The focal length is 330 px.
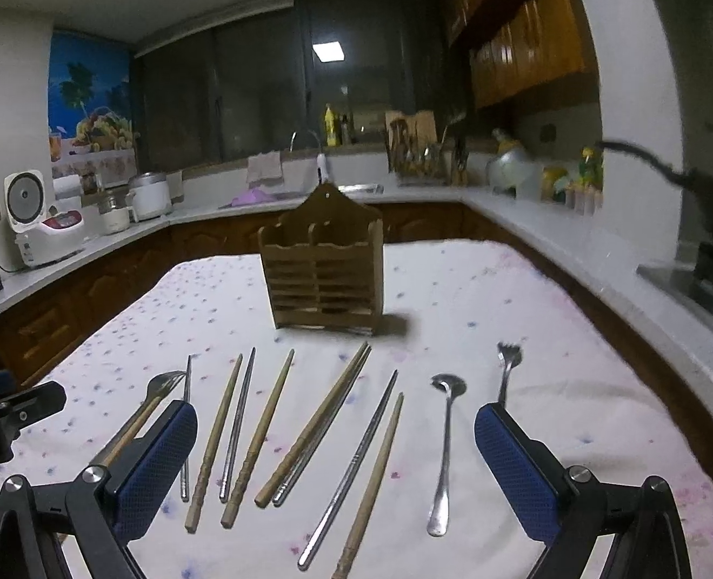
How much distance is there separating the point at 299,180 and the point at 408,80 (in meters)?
0.948

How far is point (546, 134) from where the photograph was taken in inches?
55.58

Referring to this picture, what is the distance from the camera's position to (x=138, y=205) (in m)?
1.560

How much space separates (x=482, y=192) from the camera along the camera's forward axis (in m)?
1.456

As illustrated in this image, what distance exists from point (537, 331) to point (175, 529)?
437mm

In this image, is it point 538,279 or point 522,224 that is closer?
point 538,279

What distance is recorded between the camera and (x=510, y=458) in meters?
0.078

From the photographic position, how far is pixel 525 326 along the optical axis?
39.6 cm

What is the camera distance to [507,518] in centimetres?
16.7

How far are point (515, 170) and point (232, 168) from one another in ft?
5.335

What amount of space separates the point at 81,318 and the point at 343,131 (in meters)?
1.652

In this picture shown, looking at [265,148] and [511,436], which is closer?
[511,436]

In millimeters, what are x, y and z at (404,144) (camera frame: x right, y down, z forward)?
(258, -766, 1631)

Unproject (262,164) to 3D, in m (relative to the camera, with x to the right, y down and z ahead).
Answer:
(-0.553, -0.762, 1.864)

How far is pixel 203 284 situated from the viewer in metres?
0.627

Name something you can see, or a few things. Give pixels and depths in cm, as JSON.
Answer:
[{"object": "small spoon", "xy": [444, 455], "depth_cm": 23.0}, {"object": "small fork", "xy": [507, 368], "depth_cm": 32.2}]

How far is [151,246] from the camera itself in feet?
4.473

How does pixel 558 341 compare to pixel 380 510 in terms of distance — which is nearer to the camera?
pixel 380 510
